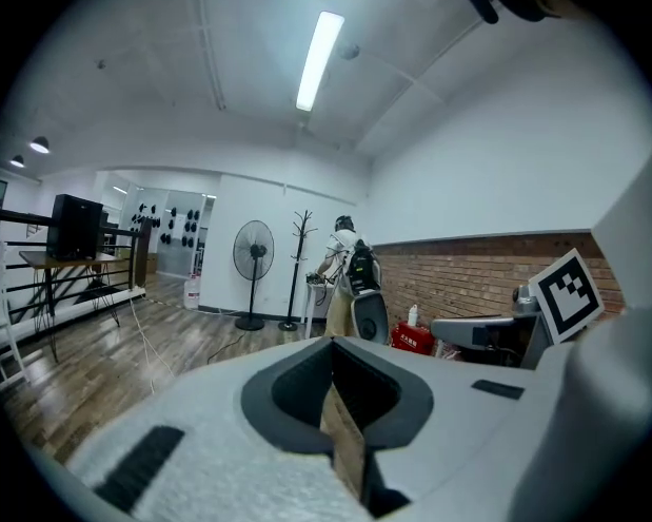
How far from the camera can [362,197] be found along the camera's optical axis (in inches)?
103.74

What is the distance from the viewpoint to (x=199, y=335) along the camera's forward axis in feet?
4.535

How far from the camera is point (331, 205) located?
2.469 m

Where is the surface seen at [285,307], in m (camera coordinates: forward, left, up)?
(2.303, 0.603, -0.699)

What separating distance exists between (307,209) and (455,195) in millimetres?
1920

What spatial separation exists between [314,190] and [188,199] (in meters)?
3.645

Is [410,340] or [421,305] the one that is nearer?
[410,340]

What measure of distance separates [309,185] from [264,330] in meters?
2.226

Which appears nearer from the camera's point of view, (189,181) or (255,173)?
(255,173)

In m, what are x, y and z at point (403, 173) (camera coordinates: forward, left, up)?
(1.834, -1.042, 1.176)

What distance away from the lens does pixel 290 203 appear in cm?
228.4

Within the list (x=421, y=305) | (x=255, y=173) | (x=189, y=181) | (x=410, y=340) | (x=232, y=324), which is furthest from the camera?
(x=189, y=181)

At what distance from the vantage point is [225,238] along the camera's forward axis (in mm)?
2042

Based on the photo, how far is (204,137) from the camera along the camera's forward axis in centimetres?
180.2

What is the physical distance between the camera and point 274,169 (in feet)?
7.175

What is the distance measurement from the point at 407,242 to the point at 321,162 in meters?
1.874

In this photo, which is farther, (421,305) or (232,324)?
(232,324)

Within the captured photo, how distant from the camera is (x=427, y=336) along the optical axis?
48.15 inches

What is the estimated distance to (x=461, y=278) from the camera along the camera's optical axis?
114.0cm

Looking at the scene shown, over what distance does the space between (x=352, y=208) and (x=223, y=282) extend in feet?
7.592

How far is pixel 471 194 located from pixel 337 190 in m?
1.926

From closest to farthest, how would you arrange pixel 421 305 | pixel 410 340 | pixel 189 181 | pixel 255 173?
pixel 410 340
pixel 421 305
pixel 255 173
pixel 189 181

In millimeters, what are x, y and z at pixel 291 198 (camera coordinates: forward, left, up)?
(2285, 529, 943)
